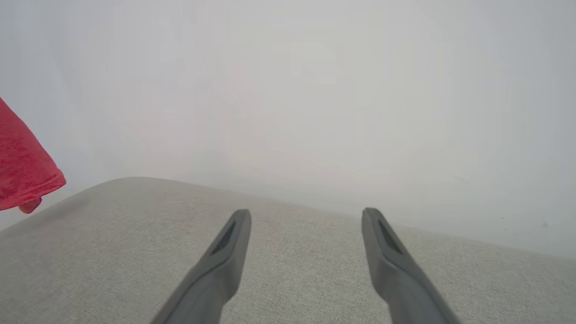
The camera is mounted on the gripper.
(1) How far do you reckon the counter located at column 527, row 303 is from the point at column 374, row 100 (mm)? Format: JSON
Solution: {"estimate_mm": 343}
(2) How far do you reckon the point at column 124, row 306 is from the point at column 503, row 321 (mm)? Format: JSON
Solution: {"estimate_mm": 370}
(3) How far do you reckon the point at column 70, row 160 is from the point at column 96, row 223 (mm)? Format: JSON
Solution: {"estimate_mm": 670}
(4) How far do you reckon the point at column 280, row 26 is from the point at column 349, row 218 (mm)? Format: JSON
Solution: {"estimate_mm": 350}
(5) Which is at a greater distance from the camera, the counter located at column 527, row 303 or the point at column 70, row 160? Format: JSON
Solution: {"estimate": "point at column 70, row 160"}
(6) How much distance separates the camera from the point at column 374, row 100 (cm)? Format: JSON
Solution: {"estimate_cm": 47.2}
